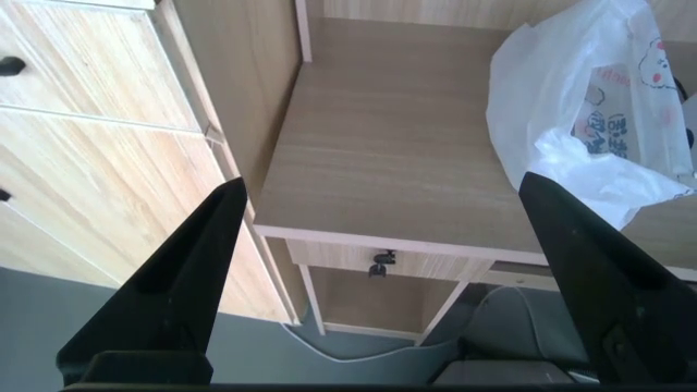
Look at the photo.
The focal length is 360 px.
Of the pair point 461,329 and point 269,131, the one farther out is point 461,329.
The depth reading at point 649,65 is 0.47 meters.
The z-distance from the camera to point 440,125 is 0.54 meters.
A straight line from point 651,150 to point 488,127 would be 0.20 meters long.
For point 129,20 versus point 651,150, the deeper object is point 651,150.
